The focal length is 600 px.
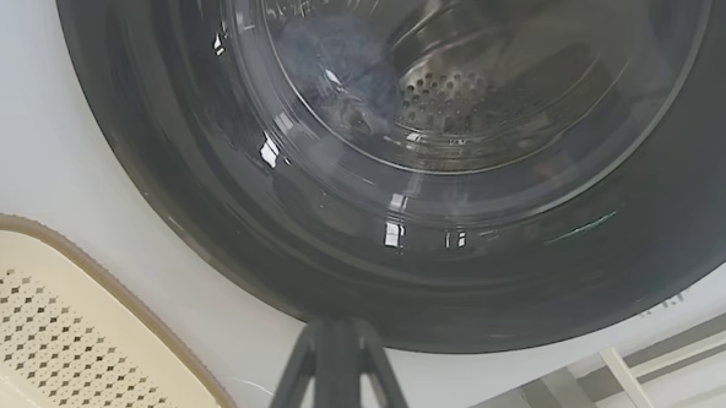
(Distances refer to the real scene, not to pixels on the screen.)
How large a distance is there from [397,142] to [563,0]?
146 mm

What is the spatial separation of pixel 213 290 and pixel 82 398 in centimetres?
15.8

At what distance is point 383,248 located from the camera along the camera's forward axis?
45.5cm

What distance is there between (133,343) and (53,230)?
4.45 inches

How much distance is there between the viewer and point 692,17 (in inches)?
14.63

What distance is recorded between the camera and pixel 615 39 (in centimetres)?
39.4

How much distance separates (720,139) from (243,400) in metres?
0.456

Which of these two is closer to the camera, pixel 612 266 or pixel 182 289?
pixel 612 266

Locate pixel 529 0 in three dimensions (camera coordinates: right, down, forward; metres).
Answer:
(0.107, -0.129, 0.399)

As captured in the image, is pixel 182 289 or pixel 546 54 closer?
pixel 546 54

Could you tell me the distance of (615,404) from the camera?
72.54 inches

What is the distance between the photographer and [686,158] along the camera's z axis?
1.280ft

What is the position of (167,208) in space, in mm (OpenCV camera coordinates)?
(-143, 5, 440)

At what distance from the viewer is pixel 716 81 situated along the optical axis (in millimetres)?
373

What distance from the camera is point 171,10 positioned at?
0.387 m

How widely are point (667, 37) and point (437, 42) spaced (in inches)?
5.67

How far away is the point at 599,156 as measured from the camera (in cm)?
42.4

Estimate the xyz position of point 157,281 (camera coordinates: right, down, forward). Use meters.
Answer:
(-0.178, 0.068, 0.514)

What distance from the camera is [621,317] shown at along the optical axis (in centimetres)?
43.6

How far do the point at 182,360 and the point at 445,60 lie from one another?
12.66 inches

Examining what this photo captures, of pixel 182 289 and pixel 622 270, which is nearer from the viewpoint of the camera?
pixel 622 270
